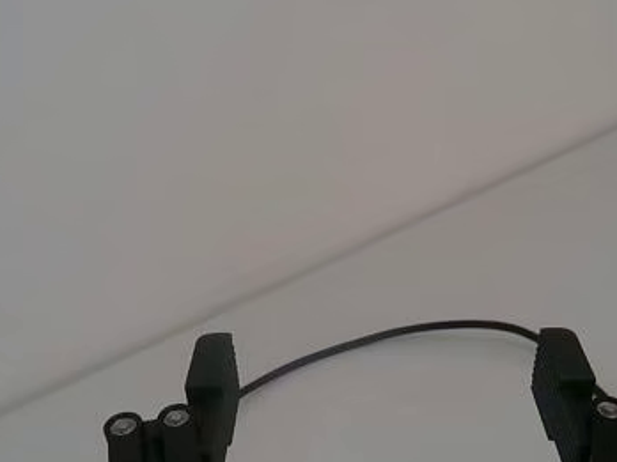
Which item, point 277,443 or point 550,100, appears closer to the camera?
point 277,443

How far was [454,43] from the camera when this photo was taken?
0.526 metres

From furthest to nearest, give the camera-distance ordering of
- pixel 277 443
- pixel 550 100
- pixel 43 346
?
pixel 550 100, pixel 43 346, pixel 277 443

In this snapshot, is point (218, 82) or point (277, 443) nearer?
point (277, 443)

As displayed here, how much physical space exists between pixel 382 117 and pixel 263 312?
16.6 cm

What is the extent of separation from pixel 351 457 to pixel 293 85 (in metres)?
0.255

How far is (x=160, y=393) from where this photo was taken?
445 mm

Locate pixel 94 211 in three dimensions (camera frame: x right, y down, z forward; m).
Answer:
(-0.129, -0.011, 0.437)

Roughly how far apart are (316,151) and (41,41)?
0.186m

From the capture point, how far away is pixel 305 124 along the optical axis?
48.8 cm

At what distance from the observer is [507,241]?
0.465 m

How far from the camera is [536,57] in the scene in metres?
0.567

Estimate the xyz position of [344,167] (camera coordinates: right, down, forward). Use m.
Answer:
(0.027, -0.046, 0.513)

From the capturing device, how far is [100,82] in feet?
1.370

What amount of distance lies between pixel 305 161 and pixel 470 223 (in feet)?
0.415

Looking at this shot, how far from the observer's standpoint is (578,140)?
619mm

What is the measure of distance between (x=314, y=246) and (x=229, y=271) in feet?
0.223

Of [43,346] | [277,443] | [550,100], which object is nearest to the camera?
[277,443]

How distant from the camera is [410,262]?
47.2 cm

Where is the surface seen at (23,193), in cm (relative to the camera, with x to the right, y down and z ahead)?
(-16.2, -2.1, 41.5)

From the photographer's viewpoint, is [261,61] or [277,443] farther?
[261,61]

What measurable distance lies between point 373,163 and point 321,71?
3.19 inches

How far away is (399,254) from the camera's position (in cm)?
48.7
